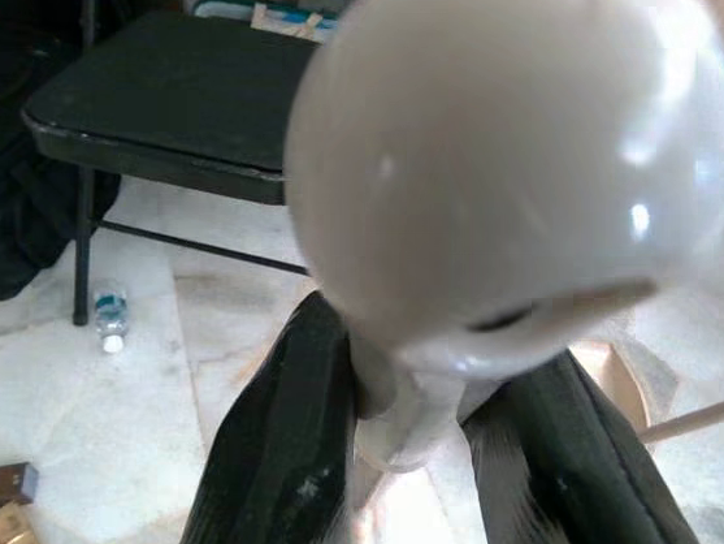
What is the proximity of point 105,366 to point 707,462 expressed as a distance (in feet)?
3.411

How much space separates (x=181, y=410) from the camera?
0.851 m

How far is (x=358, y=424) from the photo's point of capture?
90 mm

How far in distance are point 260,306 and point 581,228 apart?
3.166 feet

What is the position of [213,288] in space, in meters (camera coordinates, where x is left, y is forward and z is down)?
(0.282, 1.012, 0.031)

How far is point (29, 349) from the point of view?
0.888m

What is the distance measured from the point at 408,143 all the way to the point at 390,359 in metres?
0.027

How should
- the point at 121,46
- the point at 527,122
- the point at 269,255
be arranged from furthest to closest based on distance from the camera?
the point at 269,255, the point at 121,46, the point at 527,122

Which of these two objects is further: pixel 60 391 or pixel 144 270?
pixel 144 270

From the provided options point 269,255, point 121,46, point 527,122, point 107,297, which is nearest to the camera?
point 527,122

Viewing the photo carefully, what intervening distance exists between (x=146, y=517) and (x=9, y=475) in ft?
0.623

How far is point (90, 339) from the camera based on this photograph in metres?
0.912

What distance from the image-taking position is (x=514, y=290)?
6.4 centimetres

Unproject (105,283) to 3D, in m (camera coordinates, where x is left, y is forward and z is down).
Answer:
(0.478, 0.990, 0.021)

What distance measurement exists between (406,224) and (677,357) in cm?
117.0

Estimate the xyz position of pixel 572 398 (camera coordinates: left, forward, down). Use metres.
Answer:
(-0.027, 0.068, 0.017)

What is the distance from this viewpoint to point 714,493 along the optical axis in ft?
2.825

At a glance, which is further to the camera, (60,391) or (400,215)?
(60,391)

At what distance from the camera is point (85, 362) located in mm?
884

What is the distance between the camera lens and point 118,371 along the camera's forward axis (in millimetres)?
881

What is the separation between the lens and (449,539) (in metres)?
0.770

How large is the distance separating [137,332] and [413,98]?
3.172 feet

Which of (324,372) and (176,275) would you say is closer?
(324,372)
